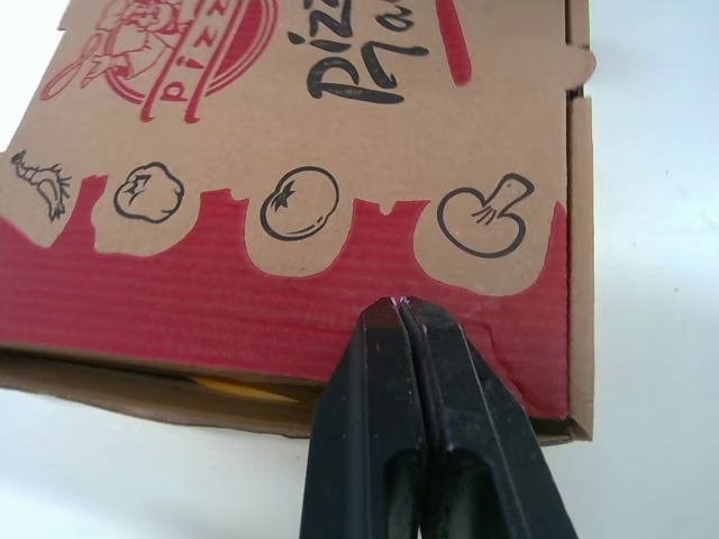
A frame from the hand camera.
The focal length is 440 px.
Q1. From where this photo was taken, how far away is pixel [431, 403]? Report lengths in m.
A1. 0.063 m

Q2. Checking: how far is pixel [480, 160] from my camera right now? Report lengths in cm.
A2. 11.3 cm

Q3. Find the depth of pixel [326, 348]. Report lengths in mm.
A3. 104 mm

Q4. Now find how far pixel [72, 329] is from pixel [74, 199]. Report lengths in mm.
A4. 41 mm

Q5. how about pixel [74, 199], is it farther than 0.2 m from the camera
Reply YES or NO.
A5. NO

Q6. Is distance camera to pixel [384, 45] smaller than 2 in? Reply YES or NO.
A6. NO

